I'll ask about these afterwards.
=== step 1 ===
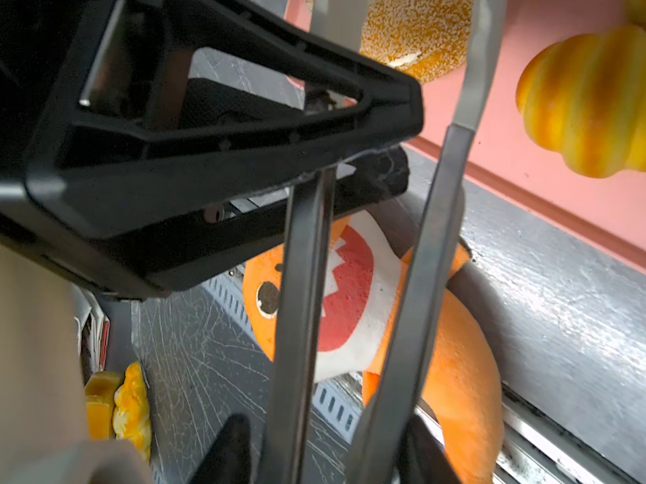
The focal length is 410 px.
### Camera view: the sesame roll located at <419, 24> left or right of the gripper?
Right.

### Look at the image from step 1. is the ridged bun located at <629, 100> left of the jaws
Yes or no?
no

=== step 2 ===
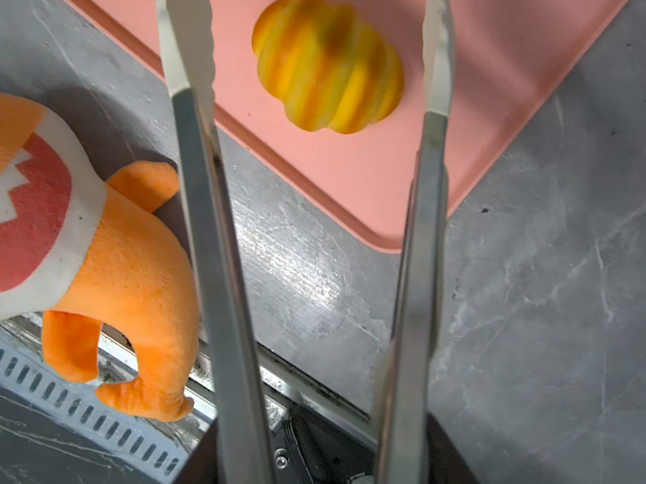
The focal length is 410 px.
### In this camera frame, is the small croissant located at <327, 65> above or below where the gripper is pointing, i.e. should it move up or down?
Go up.

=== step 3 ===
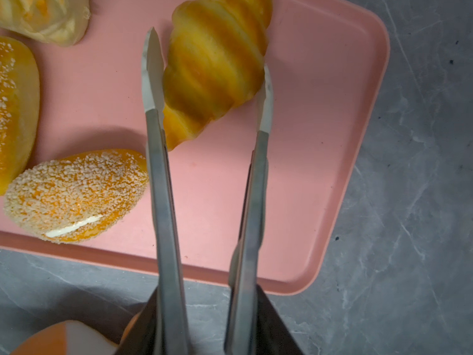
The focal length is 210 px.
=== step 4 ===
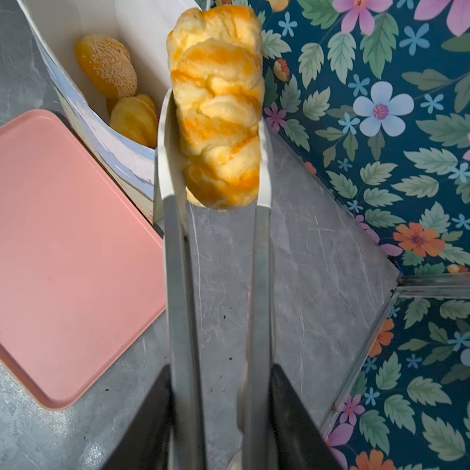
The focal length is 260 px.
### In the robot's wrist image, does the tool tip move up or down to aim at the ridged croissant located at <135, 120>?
Direction: up.

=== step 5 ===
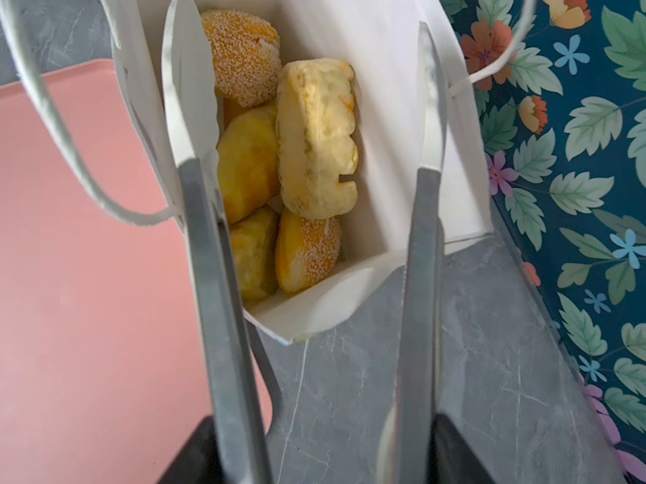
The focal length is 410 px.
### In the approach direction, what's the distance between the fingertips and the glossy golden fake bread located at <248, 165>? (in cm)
23.2 cm.

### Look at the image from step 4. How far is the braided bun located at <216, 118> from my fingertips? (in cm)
It's 11.4 cm.

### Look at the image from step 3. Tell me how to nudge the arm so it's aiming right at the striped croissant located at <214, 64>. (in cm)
The offset is 0.7 cm right and 8.5 cm up.

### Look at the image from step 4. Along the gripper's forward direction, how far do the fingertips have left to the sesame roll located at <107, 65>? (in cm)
I'd say 33.6 cm.

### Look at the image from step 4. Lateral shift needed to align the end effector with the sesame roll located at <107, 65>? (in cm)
I'd say 14.3 cm left.

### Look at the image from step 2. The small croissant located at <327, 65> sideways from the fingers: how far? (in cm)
0.6 cm right or so.

